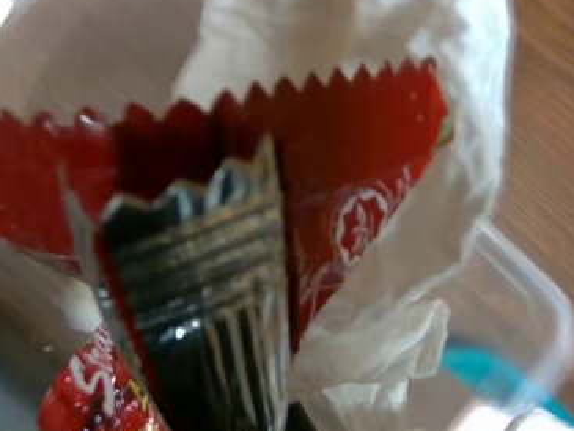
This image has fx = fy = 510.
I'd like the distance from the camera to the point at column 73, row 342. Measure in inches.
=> That's 10.0 in.
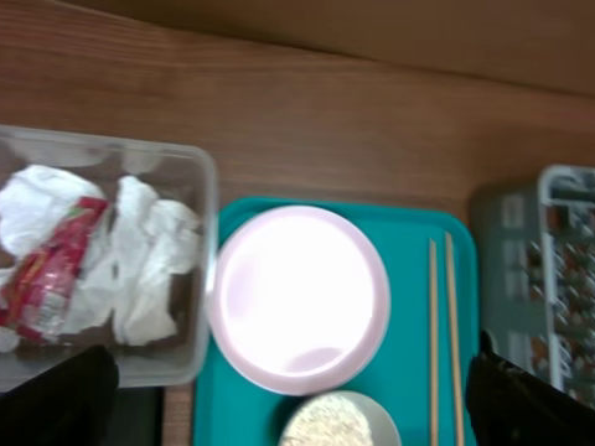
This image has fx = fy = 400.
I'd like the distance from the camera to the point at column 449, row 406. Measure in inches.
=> That's 17.5 in.
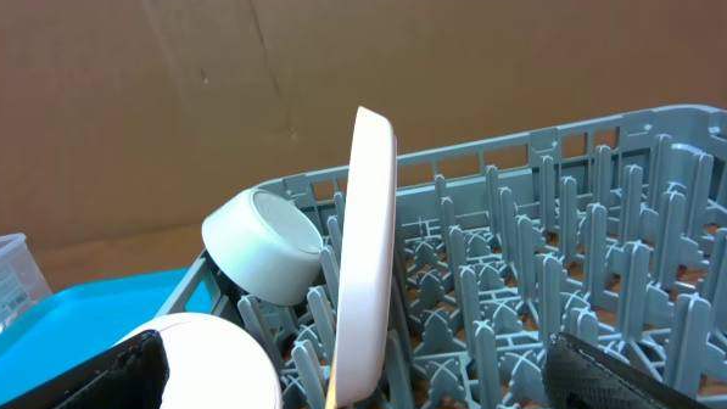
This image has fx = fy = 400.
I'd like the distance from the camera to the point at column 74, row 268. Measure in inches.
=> That's 24.9 in.
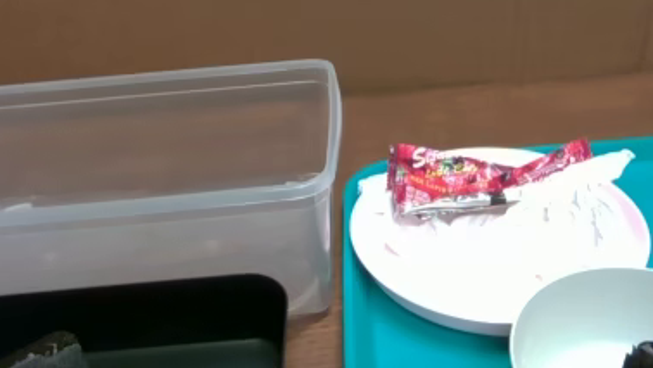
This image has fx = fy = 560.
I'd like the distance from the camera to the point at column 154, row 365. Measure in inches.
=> That's 12.4 in.
